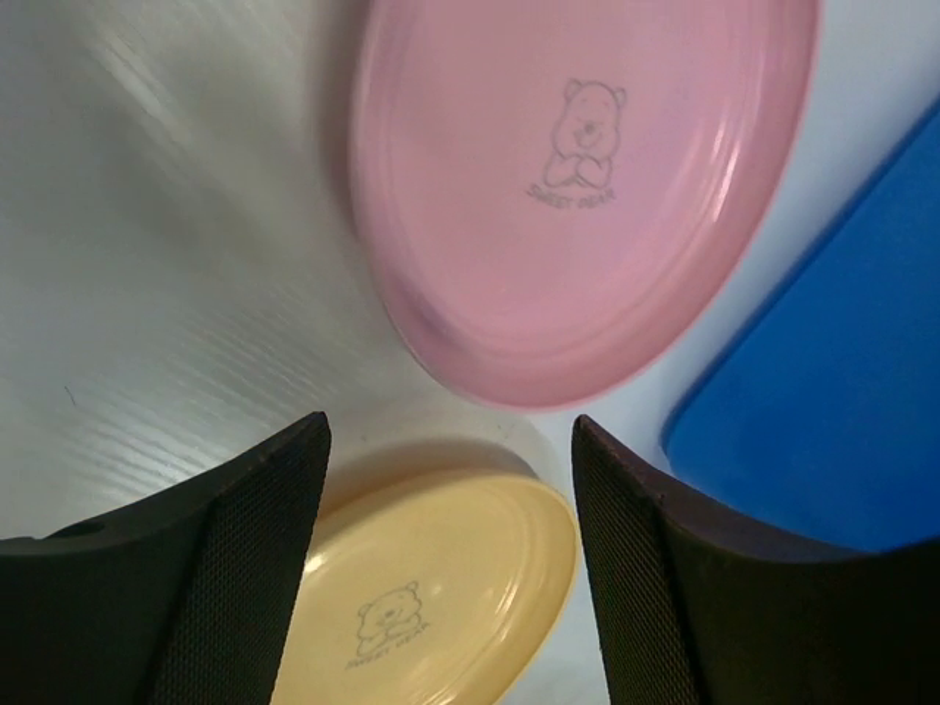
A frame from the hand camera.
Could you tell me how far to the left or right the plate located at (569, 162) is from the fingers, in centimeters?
It comes to 4.1 centimeters to the right.

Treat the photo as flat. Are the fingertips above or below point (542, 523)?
In the photo, the fingertips are above point (542, 523).

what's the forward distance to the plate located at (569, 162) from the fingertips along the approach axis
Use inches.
Close to 4.2 inches.

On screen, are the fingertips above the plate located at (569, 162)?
No.

